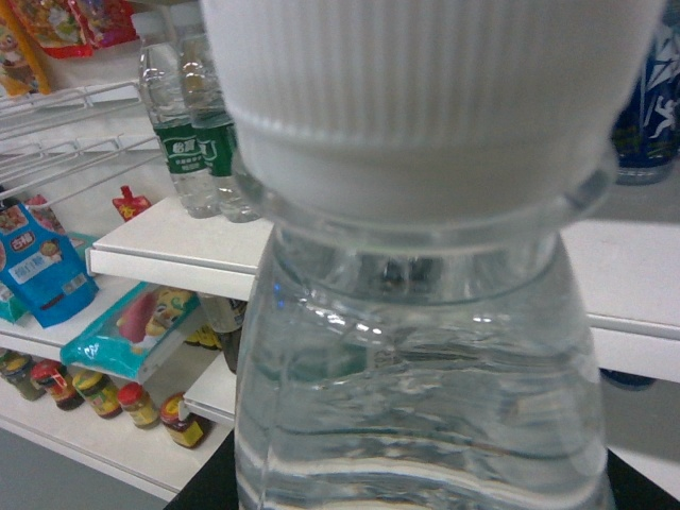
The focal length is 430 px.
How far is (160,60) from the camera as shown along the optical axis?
45.1 cm

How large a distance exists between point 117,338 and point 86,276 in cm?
25.8

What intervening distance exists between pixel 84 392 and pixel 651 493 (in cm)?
112.7

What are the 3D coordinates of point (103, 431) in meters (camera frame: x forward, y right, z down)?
(0.986, -0.579, 0.393)

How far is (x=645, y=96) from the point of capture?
0.393 metres

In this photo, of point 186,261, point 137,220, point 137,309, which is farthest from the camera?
point 137,309

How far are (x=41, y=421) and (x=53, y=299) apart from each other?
1.480 feet

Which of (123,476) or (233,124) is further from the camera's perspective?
(123,476)

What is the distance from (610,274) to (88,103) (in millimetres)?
935

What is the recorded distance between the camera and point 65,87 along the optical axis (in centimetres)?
84.3

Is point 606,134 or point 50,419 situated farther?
point 50,419

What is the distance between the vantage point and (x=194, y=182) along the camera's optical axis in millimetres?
517

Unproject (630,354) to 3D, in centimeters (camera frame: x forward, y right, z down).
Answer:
(28.8, 19.1, 6.1)

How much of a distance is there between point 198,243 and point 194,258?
3.3 cm

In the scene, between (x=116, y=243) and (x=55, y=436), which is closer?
(x=116, y=243)

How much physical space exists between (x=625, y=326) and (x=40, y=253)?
93.7 cm

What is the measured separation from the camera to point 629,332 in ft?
0.957

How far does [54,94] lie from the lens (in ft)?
2.761

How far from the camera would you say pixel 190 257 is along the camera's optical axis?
466 mm

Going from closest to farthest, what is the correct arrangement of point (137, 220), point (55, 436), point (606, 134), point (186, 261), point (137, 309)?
point (606, 134) < point (186, 261) < point (137, 220) < point (137, 309) < point (55, 436)

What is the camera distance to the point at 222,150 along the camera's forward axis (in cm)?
45.9

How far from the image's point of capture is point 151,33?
44.0 centimetres

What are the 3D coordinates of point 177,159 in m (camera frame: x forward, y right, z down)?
(0.499, -0.204, -0.124)
